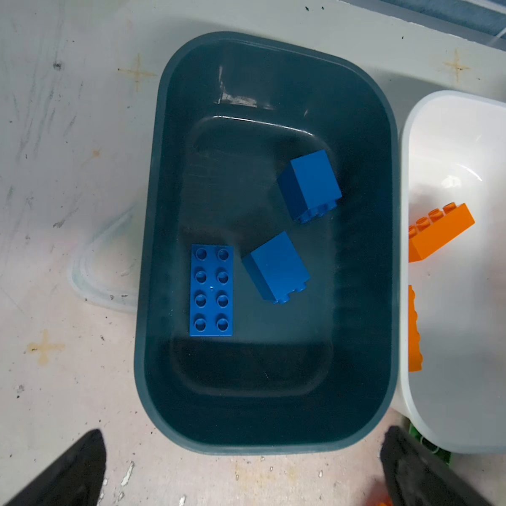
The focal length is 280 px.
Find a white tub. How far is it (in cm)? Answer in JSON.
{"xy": [496, 396], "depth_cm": 24.8}
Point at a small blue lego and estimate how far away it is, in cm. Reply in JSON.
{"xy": [308, 183], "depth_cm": 22.0}
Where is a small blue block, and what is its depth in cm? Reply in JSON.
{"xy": [212, 259], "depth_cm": 21.2}
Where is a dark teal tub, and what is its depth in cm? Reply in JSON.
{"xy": [288, 387], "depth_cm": 23.2}
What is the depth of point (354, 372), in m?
0.21
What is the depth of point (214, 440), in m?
0.16
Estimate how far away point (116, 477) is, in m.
0.21
